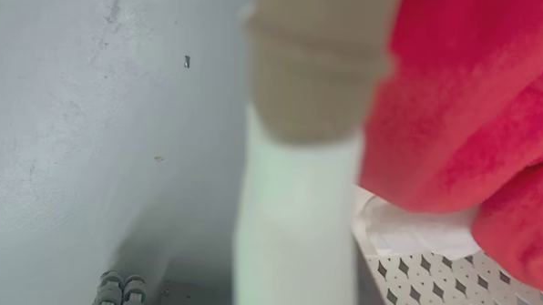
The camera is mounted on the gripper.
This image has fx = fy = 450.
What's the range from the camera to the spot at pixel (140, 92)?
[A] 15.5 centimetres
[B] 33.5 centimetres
[B]
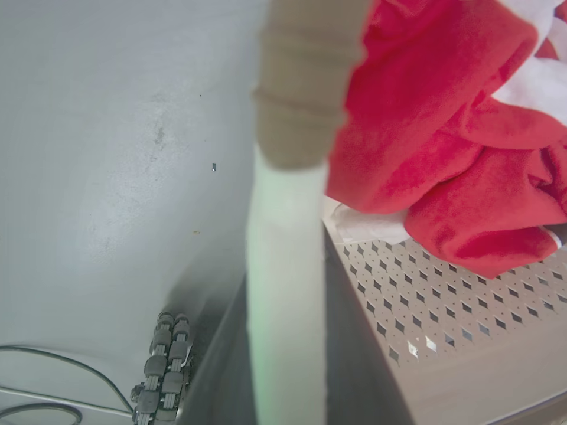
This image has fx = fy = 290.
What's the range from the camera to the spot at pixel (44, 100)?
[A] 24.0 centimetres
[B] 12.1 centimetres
[A]
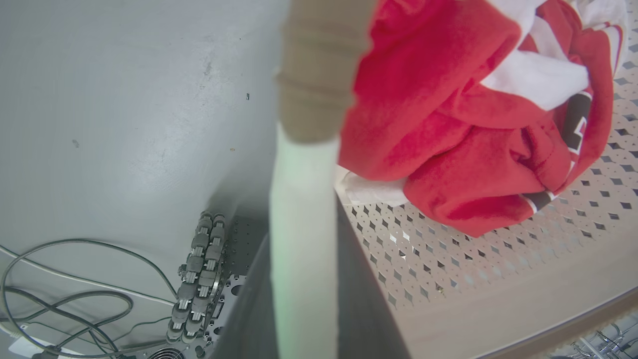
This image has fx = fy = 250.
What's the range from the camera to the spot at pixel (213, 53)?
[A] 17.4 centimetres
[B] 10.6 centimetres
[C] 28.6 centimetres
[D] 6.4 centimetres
[C]
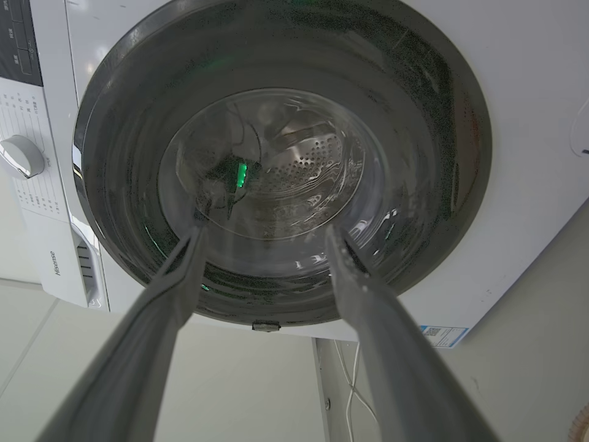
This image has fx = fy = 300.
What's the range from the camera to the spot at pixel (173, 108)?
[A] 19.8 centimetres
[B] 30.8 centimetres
[B]
